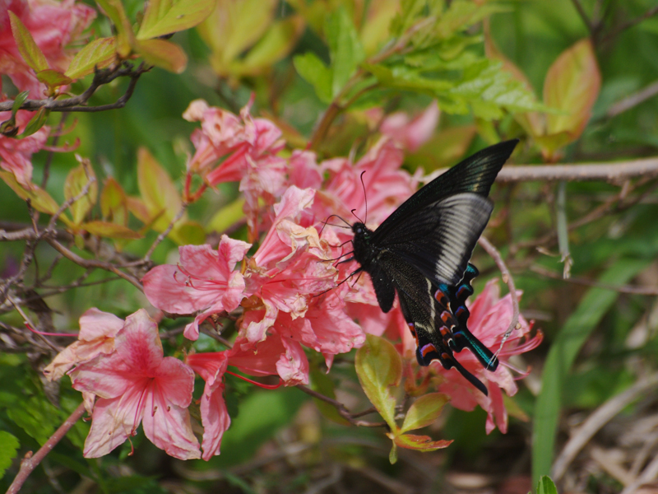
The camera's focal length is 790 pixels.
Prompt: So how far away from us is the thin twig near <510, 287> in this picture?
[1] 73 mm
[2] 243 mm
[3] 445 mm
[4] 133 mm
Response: [2] 243 mm

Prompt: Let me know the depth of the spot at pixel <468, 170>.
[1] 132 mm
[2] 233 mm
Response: [2] 233 mm

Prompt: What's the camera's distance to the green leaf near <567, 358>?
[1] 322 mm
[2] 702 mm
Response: [1] 322 mm

